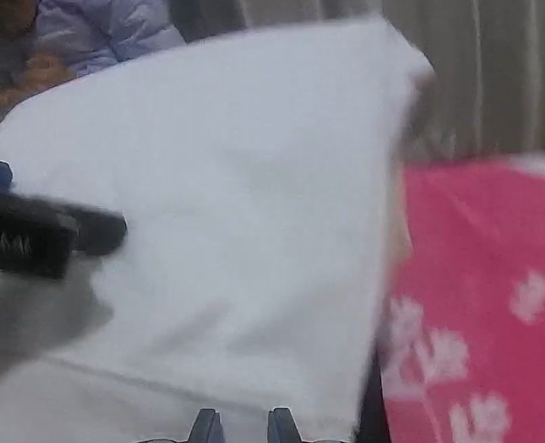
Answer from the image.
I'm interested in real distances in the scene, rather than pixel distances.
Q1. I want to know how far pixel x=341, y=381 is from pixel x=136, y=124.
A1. About 17.1 cm

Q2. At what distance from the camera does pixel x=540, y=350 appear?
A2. About 28.9 cm

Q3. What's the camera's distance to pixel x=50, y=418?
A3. About 14.7 cm

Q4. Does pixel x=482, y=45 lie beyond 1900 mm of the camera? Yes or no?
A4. No

